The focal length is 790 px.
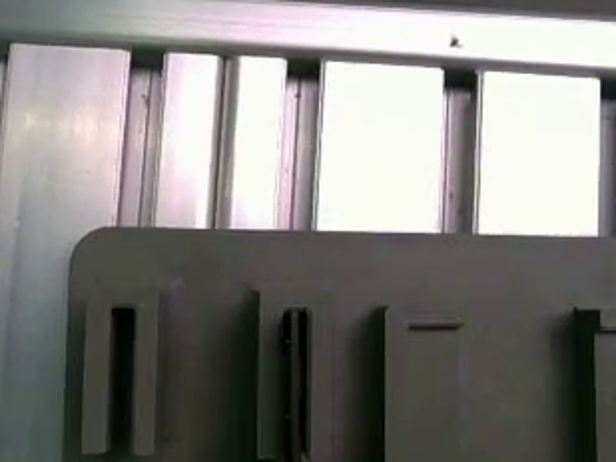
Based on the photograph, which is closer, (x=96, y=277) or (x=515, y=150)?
(x=96, y=277)

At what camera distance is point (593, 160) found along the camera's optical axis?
0.205m

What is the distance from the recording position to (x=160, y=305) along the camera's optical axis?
168 millimetres

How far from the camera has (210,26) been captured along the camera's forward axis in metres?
0.197

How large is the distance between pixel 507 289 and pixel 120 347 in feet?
0.301

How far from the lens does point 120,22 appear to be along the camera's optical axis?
19.4 centimetres

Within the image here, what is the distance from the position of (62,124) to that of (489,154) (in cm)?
10.6

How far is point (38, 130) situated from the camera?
0.189 m

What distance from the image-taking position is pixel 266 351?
0.172 meters

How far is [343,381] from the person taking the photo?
186 mm

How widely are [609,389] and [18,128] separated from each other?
0.152 m

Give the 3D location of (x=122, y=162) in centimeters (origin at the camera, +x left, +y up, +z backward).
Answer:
(4.6, 1.7, -19.1)

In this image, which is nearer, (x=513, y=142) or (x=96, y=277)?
(x=96, y=277)

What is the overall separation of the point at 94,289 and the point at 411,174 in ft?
0.272

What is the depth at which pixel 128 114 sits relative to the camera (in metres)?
0.194

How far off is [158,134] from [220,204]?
2.4 cm

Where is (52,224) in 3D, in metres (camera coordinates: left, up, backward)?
(0.062, 0.002, -0.187)

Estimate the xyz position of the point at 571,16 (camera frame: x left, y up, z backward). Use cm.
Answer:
(-6.6, 5.4, -20.8)

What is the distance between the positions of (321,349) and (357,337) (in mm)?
17

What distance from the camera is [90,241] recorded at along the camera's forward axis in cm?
18.3
